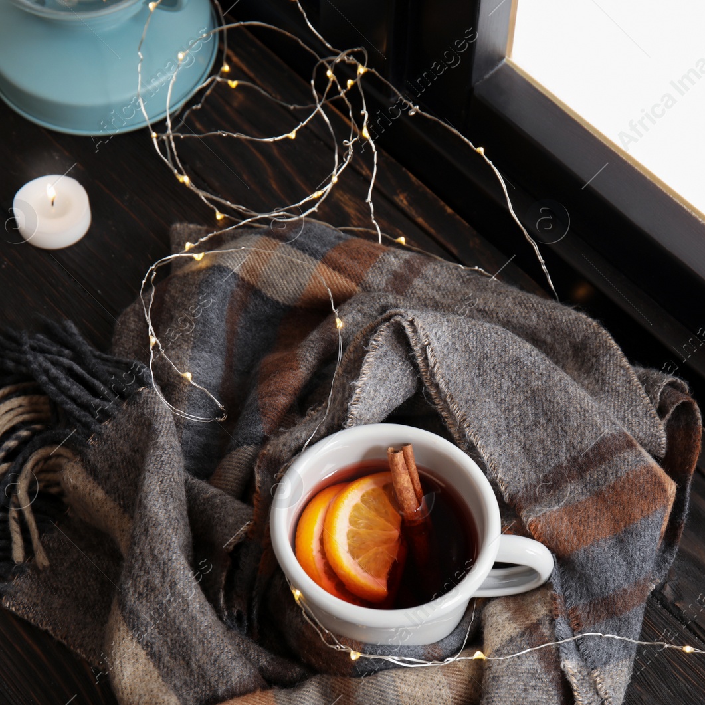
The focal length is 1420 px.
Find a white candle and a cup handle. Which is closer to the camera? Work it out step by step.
White candle: pixel (51, 212), depth ≈ 75.4 cm
Cup handle: pixel (519, 573), depth ≈ 61.3 cm
Depths: 61.3 < 75.4
Closer: cup handle
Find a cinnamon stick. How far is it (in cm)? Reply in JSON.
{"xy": [414, 513], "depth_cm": 59.6}
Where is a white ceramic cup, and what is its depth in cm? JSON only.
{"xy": [458, 483], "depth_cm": 59.8}
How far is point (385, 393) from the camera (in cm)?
64.2
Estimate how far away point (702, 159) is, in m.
0.694
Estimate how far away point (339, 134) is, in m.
0.803
